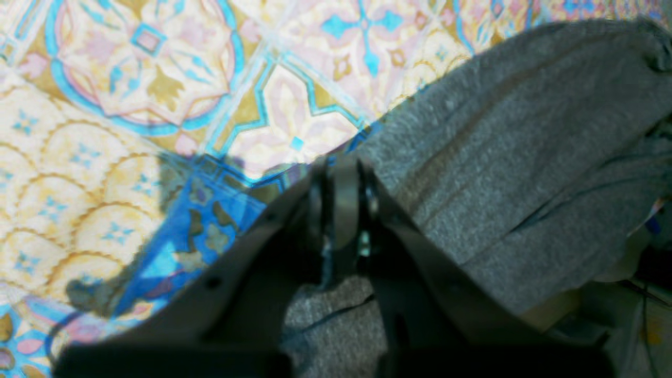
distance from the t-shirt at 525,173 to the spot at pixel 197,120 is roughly 0.230 metres
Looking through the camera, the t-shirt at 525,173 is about 0.218 metres away.
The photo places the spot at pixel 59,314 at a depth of 0.144 metres.
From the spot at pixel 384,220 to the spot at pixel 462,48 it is 0.201 metres.
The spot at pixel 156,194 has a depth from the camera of 0.155 metres.
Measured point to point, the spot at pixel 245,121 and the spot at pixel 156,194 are 0.064 metres apart.
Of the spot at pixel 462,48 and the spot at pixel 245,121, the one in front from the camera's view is the spot at pixel 245,121.
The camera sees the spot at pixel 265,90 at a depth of 0.172 metres.
